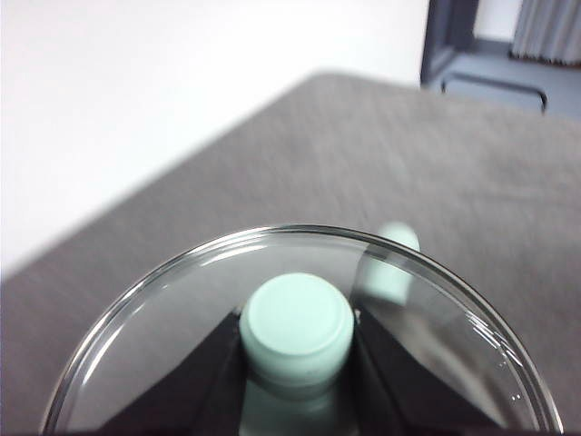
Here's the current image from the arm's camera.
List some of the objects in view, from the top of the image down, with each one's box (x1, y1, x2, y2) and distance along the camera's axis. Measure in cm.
light green plastic object: [360, 222, 419, 306]; 18.9 cm
light green plastic object: [240, 272, 353, 398]; 10.3 cm

